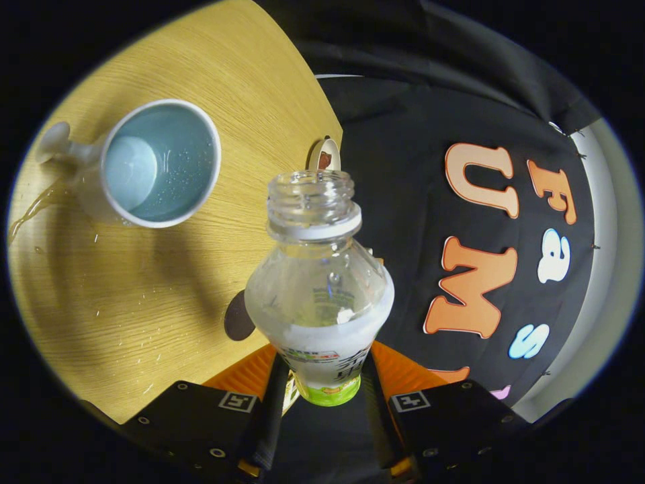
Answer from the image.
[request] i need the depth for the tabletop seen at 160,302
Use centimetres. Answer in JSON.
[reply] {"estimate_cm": 20.6}
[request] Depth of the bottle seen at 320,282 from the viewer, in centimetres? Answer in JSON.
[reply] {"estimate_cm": 7.8}
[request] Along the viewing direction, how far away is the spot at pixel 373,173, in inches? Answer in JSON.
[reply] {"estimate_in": 28.6}
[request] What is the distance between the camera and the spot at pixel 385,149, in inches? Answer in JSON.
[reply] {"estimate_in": 28.6}
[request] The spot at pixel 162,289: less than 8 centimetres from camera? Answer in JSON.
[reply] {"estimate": false}
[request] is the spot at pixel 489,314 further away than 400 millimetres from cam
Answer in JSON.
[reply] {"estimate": true}
